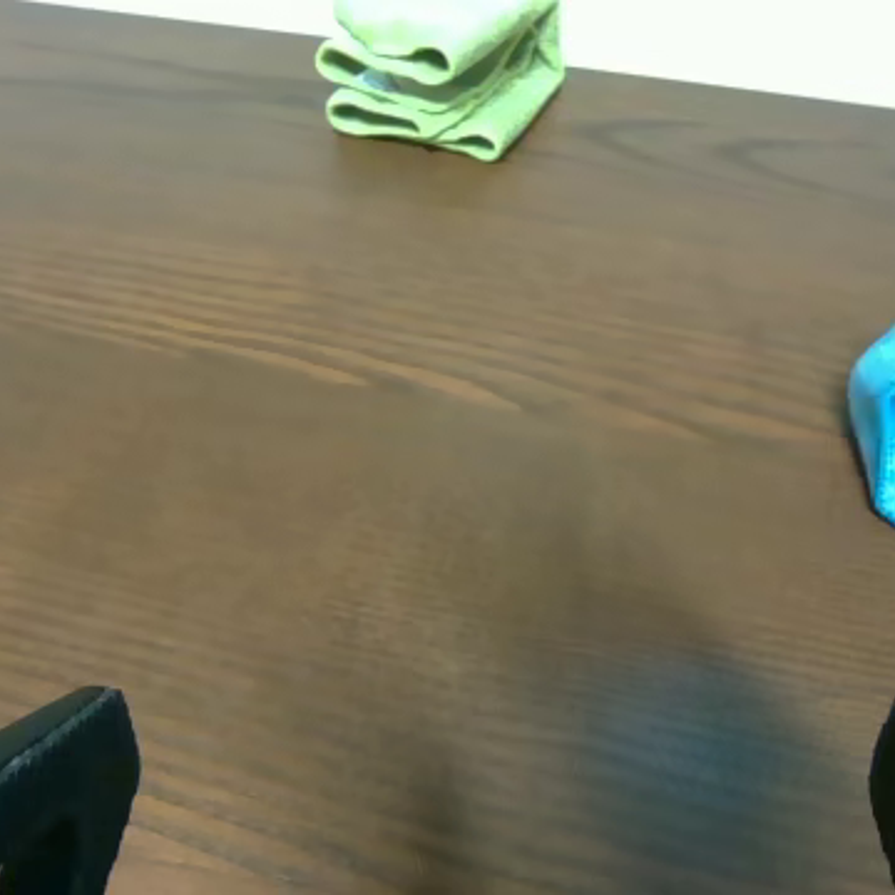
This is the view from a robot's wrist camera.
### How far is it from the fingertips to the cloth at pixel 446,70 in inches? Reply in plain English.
Estimated at 16 in.

